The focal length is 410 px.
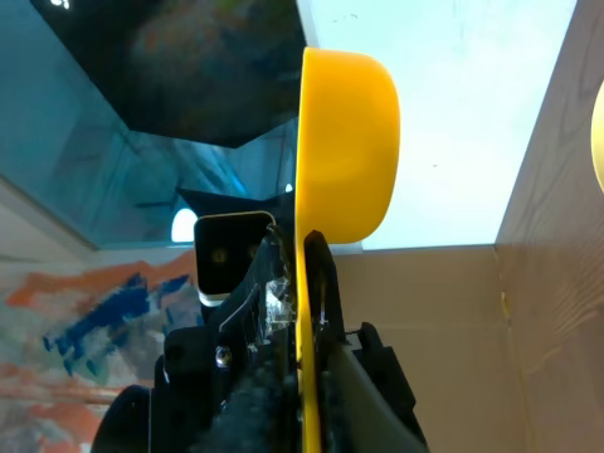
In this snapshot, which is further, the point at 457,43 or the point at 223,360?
the point at 457,43

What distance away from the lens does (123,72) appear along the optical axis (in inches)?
32.72

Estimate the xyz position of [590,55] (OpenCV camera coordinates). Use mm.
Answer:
(363, -214, 521)

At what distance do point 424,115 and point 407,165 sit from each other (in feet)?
0.454

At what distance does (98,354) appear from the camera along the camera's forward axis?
3.780 ft

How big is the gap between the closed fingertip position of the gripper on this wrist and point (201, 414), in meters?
0.084

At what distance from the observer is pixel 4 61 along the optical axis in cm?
99.3

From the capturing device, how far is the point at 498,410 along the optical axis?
0.915 m

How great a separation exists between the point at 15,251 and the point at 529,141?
1.574m

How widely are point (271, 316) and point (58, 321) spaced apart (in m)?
1.387

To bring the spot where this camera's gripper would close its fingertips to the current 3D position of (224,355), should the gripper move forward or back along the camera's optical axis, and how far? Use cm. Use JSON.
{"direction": "forward", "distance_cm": 5.4}

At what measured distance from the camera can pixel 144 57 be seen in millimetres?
797

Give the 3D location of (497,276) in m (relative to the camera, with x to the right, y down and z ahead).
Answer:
(0.500, 0.127, 1.061)

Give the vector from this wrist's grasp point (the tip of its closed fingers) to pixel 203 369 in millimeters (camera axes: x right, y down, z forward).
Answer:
(-34, 21, 61)

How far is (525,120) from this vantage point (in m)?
0.731

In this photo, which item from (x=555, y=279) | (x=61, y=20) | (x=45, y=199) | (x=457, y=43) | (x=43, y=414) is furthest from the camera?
(x=45, y=199)

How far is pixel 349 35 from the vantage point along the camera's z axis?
61.2 cm

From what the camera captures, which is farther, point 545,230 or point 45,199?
point 45,199

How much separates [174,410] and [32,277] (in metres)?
1.468

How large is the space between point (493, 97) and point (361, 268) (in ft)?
1.950

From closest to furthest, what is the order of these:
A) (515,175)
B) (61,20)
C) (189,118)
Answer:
1. (61,20)
2. (515,175)
3. (189,118)

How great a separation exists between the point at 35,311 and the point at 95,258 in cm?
24.2

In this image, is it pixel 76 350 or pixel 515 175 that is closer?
pixel 515 175

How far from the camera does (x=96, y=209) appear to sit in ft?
4.578

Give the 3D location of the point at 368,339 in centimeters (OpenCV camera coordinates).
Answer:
(3.0, 5.1, 18.6)

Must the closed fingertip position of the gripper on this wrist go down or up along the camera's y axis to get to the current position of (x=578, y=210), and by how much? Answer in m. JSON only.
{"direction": "up", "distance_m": 0.057}

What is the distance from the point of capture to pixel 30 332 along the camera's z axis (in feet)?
4.057
